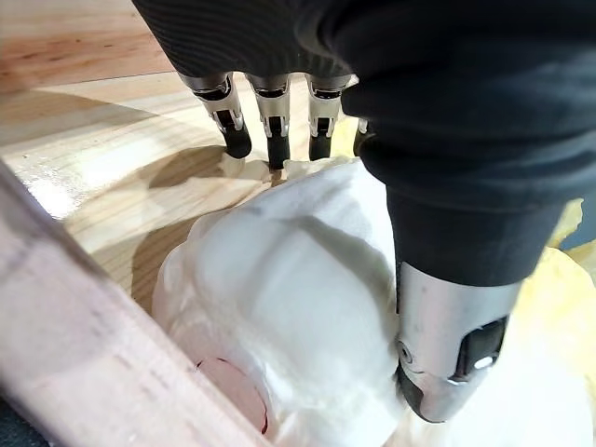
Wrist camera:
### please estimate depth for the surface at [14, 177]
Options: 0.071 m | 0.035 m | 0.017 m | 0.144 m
0.071 m

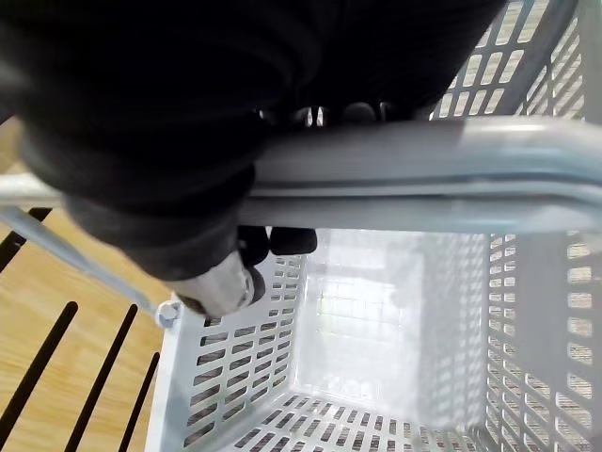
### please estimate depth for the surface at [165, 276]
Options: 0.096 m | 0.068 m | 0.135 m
0.068 m

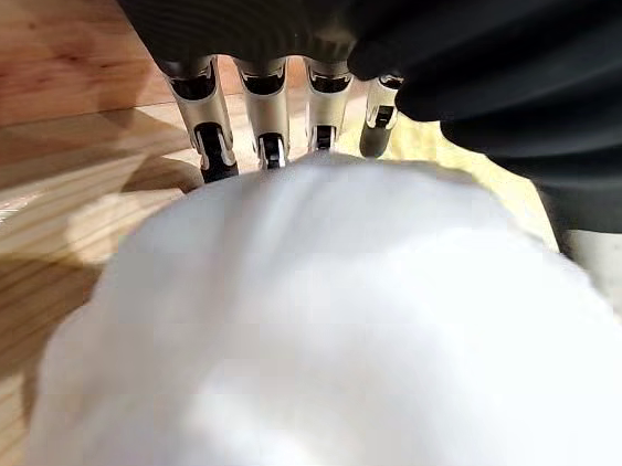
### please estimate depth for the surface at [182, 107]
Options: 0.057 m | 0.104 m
0.104 m

